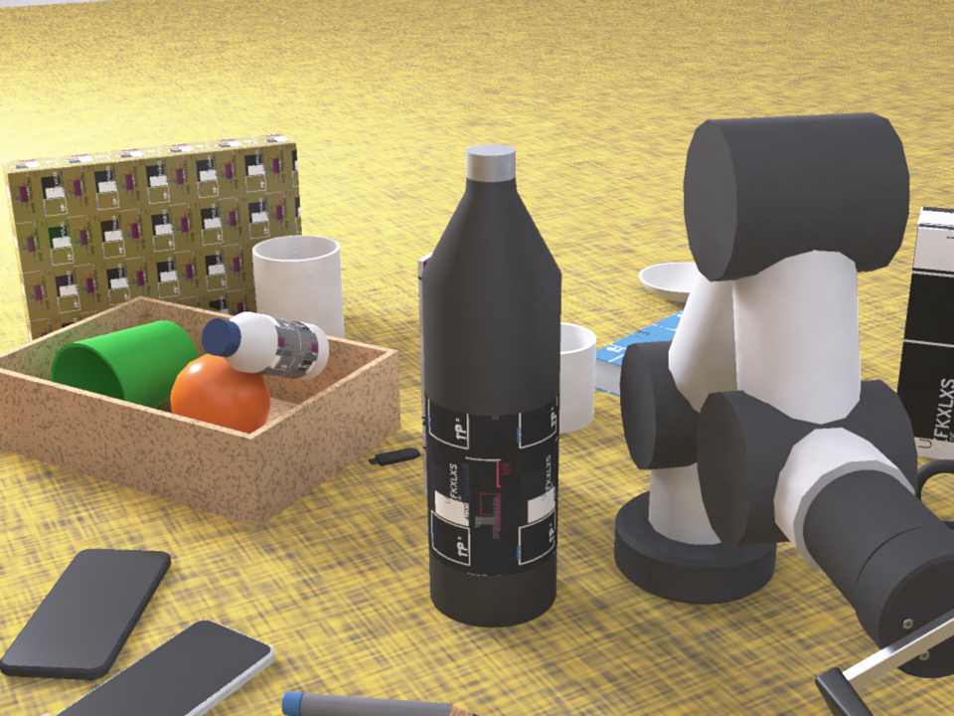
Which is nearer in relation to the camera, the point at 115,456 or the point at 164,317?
the point at 115,456

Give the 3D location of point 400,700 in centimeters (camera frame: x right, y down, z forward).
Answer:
(-4.5, 20.3, 75.1)

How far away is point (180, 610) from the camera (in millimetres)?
865

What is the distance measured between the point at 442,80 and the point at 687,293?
1.508 metres

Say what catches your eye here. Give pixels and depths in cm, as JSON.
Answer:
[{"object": "box", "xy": [148, 225], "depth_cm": 129.2}]

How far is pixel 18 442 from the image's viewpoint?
42.63 inches

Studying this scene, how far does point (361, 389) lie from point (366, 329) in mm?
305

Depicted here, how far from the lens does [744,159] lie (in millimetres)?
651

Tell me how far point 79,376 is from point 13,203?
0.708 feet

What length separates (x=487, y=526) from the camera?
81.3 cm

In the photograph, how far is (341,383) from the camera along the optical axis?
3.395 ft

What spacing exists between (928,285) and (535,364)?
0.406m

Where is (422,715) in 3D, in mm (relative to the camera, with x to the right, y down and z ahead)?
(-32, 209, 743)

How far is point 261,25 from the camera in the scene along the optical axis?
362.5 centimetres

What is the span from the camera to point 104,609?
33.55 inches

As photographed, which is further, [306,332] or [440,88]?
[440,88]

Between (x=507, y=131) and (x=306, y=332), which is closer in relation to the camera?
(x=306, y=332)

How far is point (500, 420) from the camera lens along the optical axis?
78.5 cm
